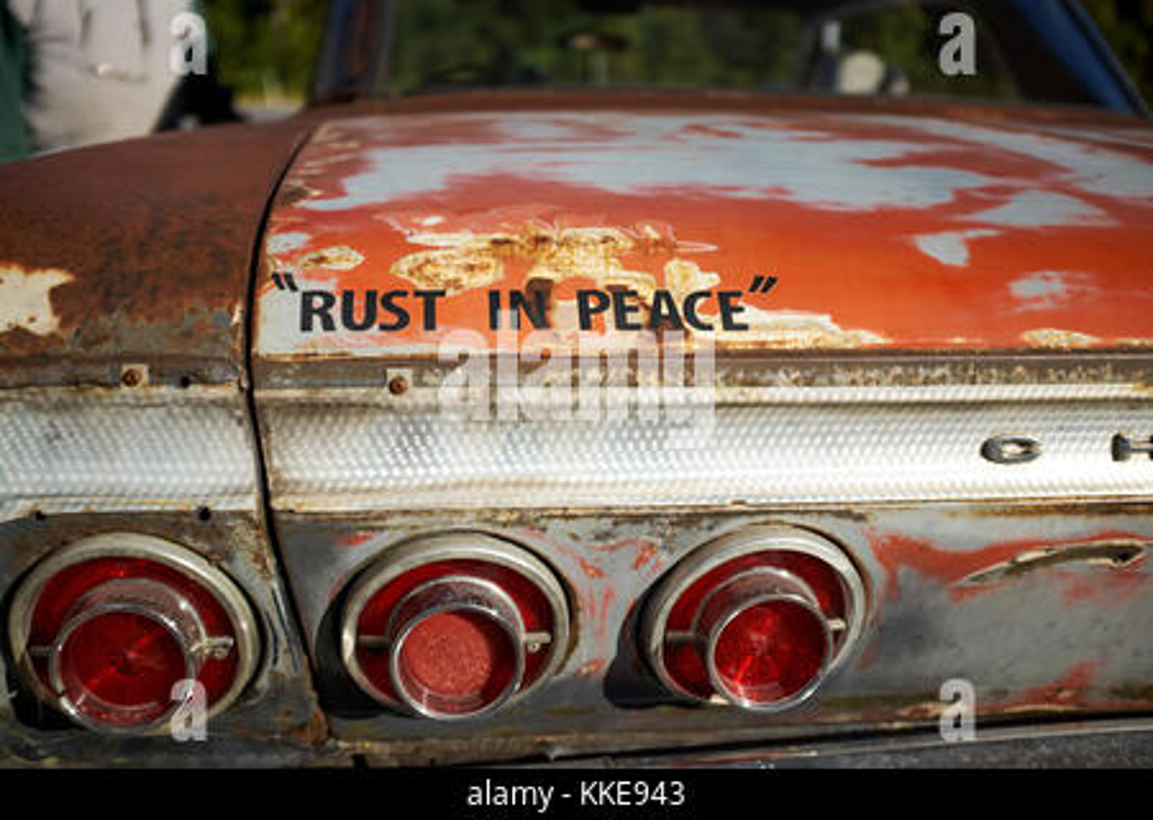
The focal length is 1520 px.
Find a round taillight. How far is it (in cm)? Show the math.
Position in the image: (454, 626)
Opposite edges: (342, 641), (567, 611)
Size in the image = √((567 - 342)² + (641 - 611)²) = 227 px
Physical size ≈ 13.9 cm
Depth = focal length × physical size / size in the image = 1520 × 13.9 / 227 = 93.1 cm
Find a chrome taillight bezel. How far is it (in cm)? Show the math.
Position in the image: (454, 552)
Opposite edges: (342, 616), (567, 600)
Size in the image = √((567 - 342)² + (616 - 600)²) = 226 px
Physical size ≈ 13.8 cm
Depth = focal length × physical size / size in the image = 1520 × 13.8 / 226 = 92.8 cm
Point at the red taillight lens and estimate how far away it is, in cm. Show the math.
Position in the image: (131, 631)
Opposite edges: (11, 629), (254, 636)
Size in the image = √((254 - 11)² + (636 - 629)²) = 243 px
Physical size ≈ 14.8 cm
Depth = focal length × physical size / size in the image = 1520 × 14.8 / 243 = 92.6 cm
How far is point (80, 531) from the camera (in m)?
0.92
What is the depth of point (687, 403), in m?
0.92
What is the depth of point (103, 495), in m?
0.92
